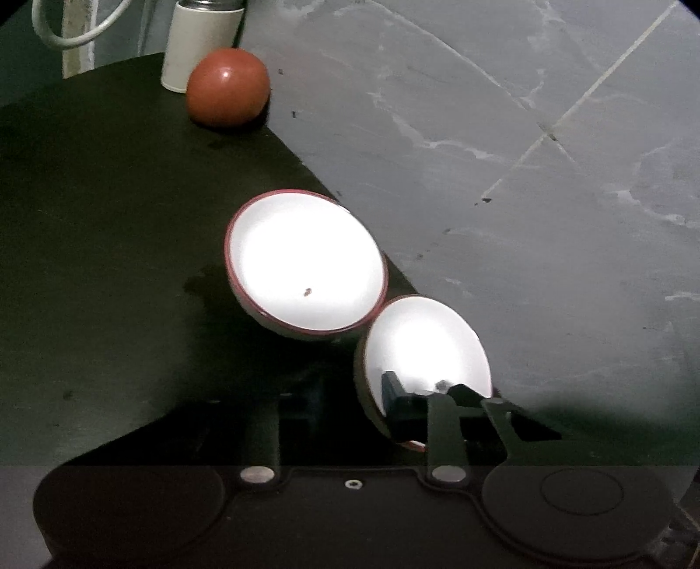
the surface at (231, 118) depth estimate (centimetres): 22
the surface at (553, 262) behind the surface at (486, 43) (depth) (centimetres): 4
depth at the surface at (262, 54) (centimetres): 22
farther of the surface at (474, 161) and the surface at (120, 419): surface at (474, 161)
